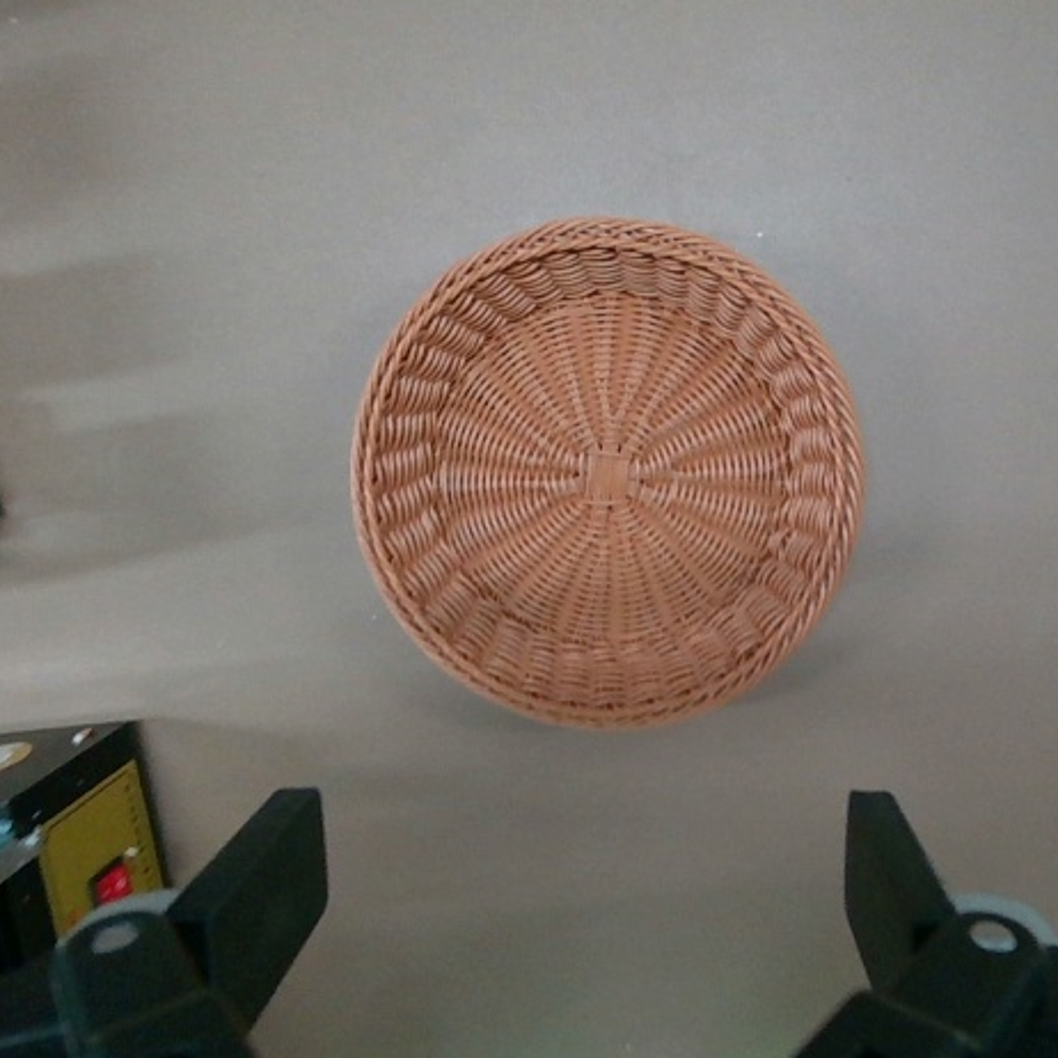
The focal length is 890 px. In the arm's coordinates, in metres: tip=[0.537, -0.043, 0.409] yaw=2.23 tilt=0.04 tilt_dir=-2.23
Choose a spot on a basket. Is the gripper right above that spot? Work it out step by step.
Basket: at (608, 468)
Spot straight below the gripper: (642, 524)
Gap right in the image ≈ -0.022 m
Gap up in the image ≈ 0.036 m
Image right, in the arm's axes = (cos(yaw), sin(yaw)) = (cos(2.23), sin(2.23)) = (-0.612, 0.790)
Image up, in the arm's axes = (-sin(yaw), cos(yaw)) = (-0.790, -0.612)
Move = gap right × image right + gap up × image up = -0.022 × (-0.612, 0.790) + 0.036 × (-0.790, -0.612) = (-0.015, -0.039) m
Goal = tip + move = (0.537, -0.043) + (-0.015, -0.039) = (0.522, -0.082) m
Distance to move = √((-0.015)² + (-0.039)²) = 0.042 m
Lined up (within 0.02 m)? 0.042 ≥ 0.02, so no
